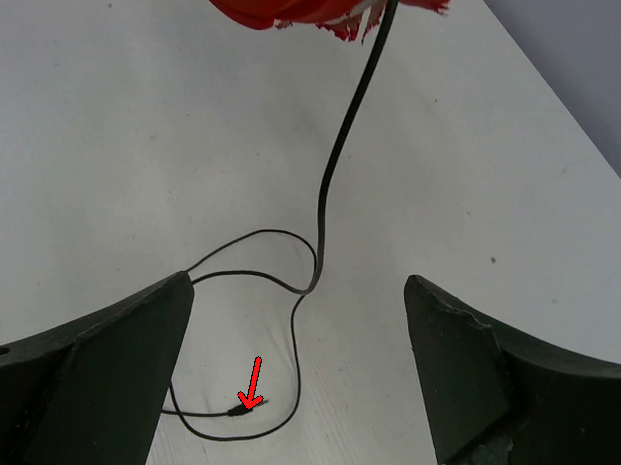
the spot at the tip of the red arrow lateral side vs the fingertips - Left
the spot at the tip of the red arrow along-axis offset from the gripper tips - 2.0 centimeters
